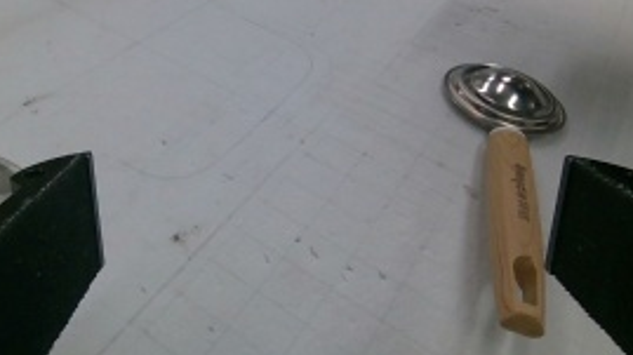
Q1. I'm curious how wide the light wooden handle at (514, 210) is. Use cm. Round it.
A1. 2

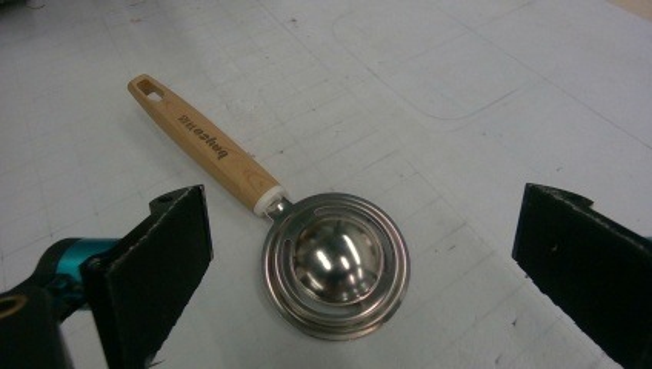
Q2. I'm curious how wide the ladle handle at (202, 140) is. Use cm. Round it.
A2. 2

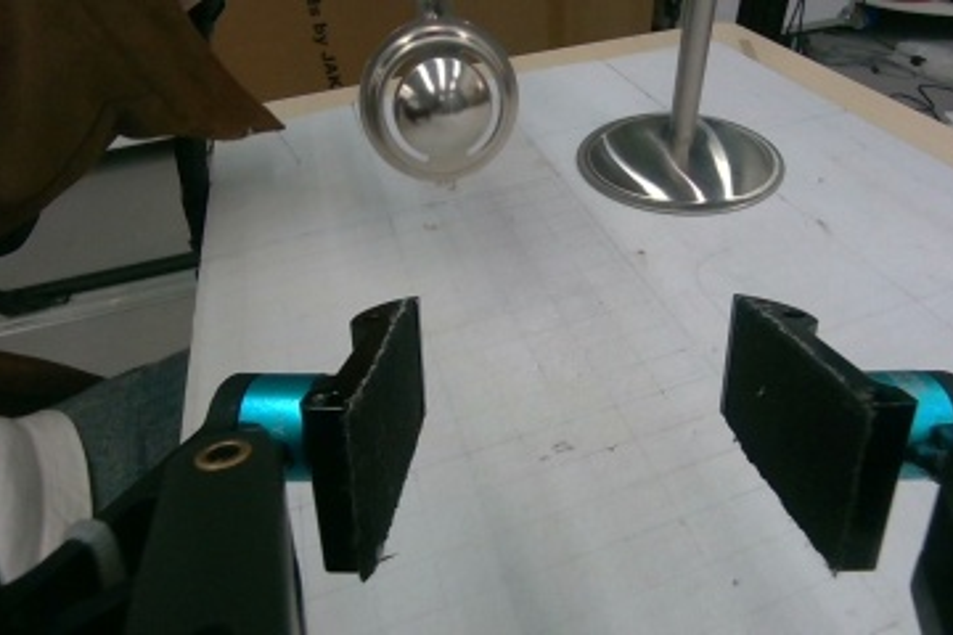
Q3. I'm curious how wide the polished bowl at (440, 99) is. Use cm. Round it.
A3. 7

